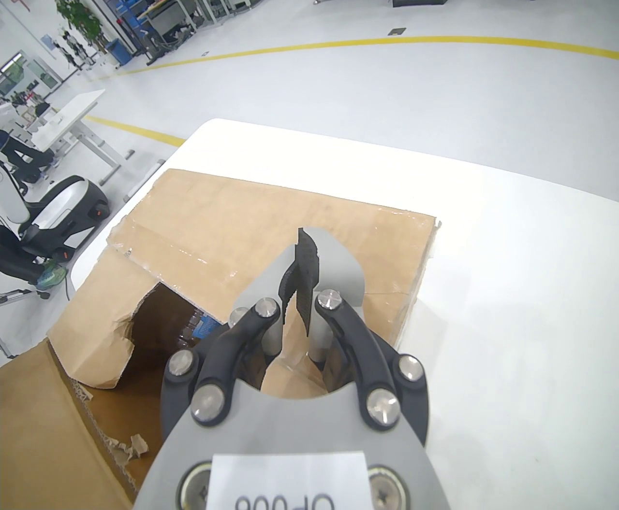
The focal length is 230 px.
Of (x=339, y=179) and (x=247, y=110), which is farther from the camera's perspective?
(x=247, y=110)

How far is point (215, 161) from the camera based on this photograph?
1.868 feet

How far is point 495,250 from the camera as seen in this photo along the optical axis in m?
0.259

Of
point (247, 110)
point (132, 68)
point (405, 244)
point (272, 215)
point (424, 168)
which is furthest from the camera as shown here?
point (132, 68)

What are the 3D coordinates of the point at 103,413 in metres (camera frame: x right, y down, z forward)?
(-0.164, 0.138, 0.183)

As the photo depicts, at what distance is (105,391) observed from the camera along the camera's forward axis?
0.207 m

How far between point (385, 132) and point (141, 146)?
232.2cm

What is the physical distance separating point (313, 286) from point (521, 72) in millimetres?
1874

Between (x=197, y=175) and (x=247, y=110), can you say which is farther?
(x=247, y=110)

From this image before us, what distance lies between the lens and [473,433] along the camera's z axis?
198 mm

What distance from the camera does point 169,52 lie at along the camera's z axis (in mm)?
3861

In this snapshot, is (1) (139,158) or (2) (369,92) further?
(1) (139,158)

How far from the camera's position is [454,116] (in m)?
1.142

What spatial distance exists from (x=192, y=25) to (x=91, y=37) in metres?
2.527

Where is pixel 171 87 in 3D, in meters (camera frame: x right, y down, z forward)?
(-1.622, -2.033, 2.833)

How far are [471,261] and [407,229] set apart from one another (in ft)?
0.616

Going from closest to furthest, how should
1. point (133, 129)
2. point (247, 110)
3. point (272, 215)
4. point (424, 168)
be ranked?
point (272, 215) < point (424, 168) < point (247, 110) < point (133, 129)

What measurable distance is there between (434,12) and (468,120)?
4.566ft

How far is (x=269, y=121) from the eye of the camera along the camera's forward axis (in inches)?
66.60

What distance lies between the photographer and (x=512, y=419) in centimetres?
19.1

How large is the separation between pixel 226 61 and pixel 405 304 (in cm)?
348.0

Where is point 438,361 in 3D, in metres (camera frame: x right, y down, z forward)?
(0.146, 0.119, 0.235)

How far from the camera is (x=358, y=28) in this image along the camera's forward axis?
6.341ft
